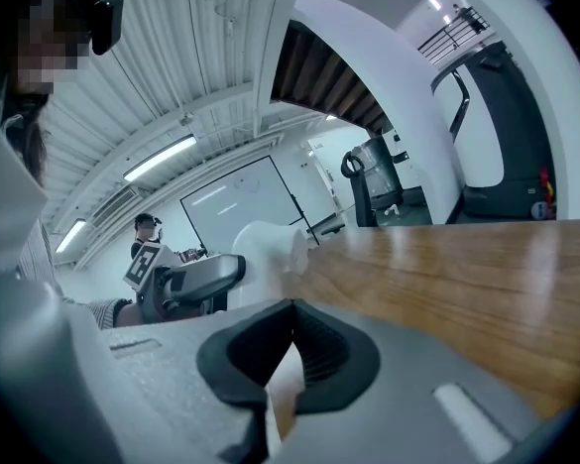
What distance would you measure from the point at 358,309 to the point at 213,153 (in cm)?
353.0

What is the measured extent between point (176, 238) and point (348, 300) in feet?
11.454

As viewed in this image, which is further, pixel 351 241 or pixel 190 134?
pixel 190 134

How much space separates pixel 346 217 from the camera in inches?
131.25

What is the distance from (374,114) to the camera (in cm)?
200.4

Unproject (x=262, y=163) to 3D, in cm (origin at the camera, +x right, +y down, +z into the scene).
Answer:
(-29.7, -72.7, 147.7)

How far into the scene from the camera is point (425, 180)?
2.518ft

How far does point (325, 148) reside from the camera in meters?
3.381

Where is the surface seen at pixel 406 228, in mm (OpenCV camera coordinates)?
(418, -8, 457)

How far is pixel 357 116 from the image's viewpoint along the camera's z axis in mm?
2135

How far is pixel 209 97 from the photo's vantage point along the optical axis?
55.48 inches

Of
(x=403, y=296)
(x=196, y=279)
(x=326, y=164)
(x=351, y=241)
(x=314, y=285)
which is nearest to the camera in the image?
(x=196, y=279)

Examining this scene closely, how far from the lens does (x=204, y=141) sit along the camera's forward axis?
7.521 feet

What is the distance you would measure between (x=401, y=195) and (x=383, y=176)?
0.368m

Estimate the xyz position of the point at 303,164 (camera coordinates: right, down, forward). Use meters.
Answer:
(0.330, -1.632, 3.372)

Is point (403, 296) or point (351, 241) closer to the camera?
point (403, 296)

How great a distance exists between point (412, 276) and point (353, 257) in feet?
0.786

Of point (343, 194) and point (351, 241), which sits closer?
point (351, 241)

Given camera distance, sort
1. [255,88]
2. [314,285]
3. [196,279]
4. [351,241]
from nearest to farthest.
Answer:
[196,279]
[314,285]
[351,241]
[255,88]

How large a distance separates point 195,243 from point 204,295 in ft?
10.978

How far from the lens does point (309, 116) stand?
9.108 feet

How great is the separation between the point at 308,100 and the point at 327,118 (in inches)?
53.49

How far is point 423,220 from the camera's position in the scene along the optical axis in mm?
1191
